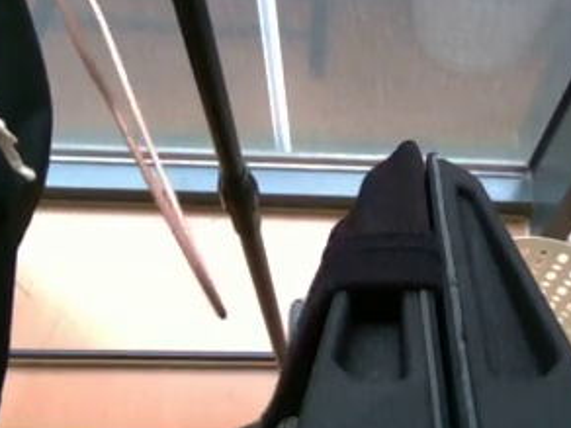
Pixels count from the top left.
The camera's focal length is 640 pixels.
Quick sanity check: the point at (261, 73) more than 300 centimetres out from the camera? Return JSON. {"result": false}
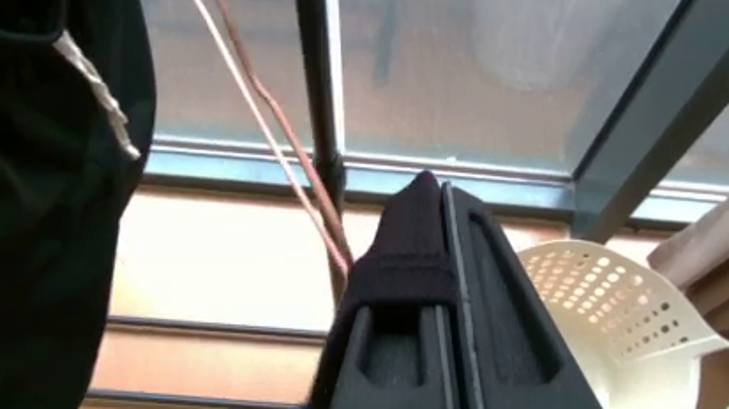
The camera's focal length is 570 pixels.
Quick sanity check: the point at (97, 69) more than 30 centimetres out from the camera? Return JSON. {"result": true}
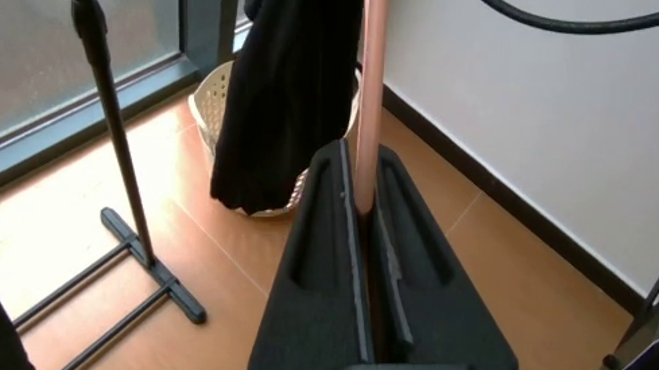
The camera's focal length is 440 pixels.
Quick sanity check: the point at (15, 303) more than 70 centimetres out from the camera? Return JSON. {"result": true}
